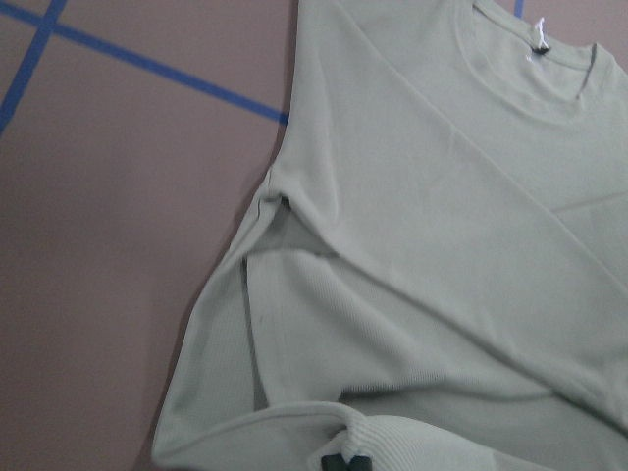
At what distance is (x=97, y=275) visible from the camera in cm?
31.3

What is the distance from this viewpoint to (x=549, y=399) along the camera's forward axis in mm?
405

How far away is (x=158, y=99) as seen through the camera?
0.351 metres

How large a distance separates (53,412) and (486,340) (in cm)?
33.4

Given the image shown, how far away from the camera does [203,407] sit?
12.45 inches

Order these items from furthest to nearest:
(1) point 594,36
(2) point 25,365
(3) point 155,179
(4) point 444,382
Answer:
(1) point 594,36 > (4) point 444,382 > (3) point 155,179 > (2) point 25,365

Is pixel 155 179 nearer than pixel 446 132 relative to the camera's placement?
Yes

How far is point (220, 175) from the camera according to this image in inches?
13.94

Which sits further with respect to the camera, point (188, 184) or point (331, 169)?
point (331, 169)

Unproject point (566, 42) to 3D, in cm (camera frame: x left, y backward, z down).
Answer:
(-28.1, -50.6, -21.8)

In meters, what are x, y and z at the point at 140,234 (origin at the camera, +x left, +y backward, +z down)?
(0.124, -0.327, -0.003)

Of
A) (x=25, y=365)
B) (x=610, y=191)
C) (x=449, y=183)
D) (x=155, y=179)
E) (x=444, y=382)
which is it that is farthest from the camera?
(x=610, y=191)

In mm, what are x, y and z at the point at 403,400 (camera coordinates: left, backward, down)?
(-71, -362, 129)

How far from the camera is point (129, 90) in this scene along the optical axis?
0.345 metres

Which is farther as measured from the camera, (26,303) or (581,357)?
(581,357)

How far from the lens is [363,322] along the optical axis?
36.2cm

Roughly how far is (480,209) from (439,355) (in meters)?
0.140

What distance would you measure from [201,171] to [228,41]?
11.6cm

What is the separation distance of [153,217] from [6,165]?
0.331 ft

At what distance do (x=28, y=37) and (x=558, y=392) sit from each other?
0.519 meters

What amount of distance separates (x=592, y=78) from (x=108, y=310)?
54.0 cm

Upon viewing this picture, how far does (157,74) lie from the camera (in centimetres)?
35.4

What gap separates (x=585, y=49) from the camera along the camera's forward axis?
1.683ft
